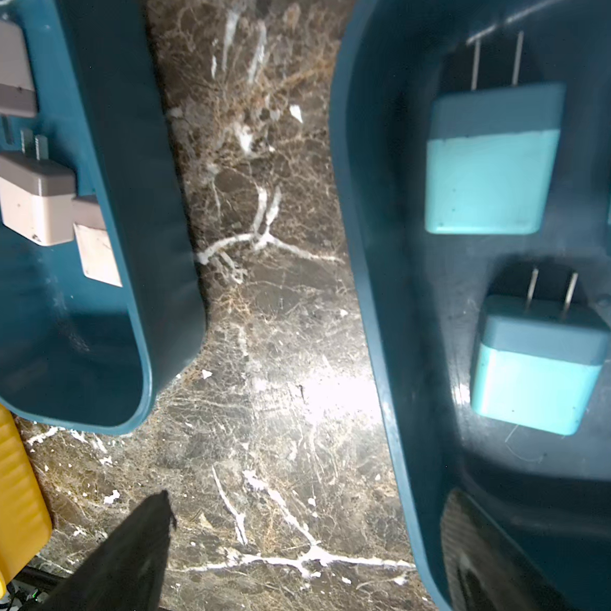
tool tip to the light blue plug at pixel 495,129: 0.129 meters
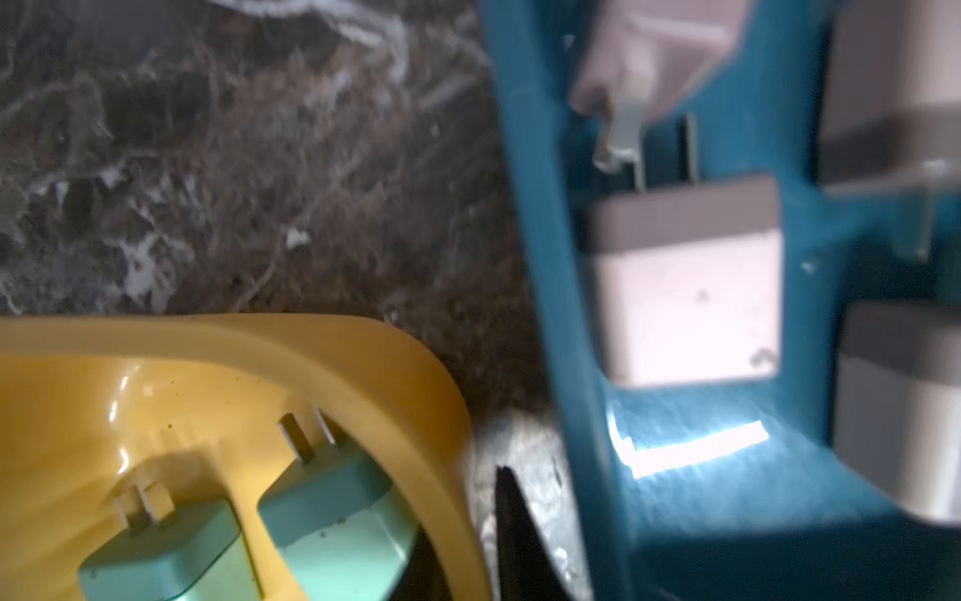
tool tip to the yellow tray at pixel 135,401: 0.132 meters
